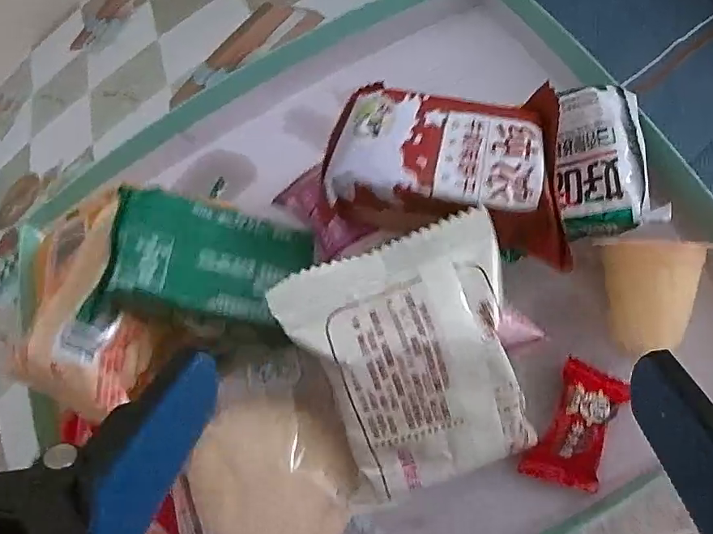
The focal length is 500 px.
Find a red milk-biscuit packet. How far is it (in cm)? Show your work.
Pixel: (408, 158)
Edges: (322, 174), (554, 177)
Size in pixels = sqrt((554 - 322)**2 + (177 - 174)**2) = 232 px
Actual size ~ 7.1 cm
Depth = focal length * actual size / size in pixels = 500 * 7.1 / 232 = 15.3 cm
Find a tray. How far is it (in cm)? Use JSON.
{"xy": [462, 30], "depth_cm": 24.8}
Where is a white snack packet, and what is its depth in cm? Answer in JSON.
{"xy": [399, 322], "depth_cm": 13.8}
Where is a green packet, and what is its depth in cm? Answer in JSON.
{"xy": [188, 260], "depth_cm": 14.4}
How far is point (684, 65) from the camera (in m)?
0.219
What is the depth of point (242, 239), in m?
0.162
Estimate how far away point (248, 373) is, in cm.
14.7
